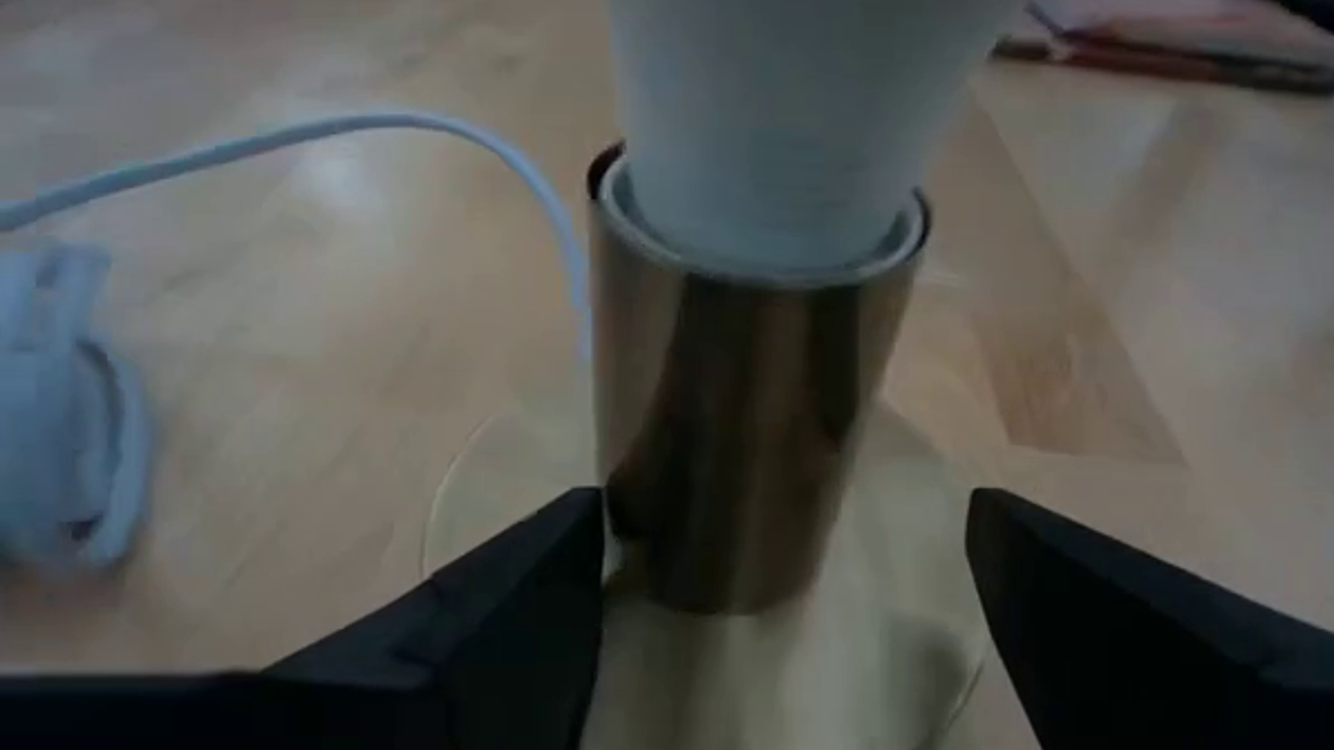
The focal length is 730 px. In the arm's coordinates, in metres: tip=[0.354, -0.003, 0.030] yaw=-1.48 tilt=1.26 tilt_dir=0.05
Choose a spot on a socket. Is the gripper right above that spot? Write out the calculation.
Socket: at (750, 457)
Where the gripper would land: (789, 518)
Gap right in the image ≈ -0.007 m
Gap up in the image ≈ -0.003 m
Image right, in the arm's axes = (cos(yaw), sin(yaw)) = (cos(-1.48), sin(-1.48)) = (0.091, -0.996)
Image up, in the arm's axes = (-sin(yaw), cos(yaw)) = (0.996, 0.091)
Move = gap right · image right + gap up · image up = -0.007 · (0.091, -0.996) + (-0.003) · (0.996, 0.091) = (-0.004, 0.007) m
New position = tip + move = (0.354, -0.003) + (-0.004, 0.007) = (0.350, 0.004) m
Distance to move = √((-0.004)² + 0.007²) = 0.008 m
Lined up (within 0.02 m)? 0.008 < 0.02, so yes
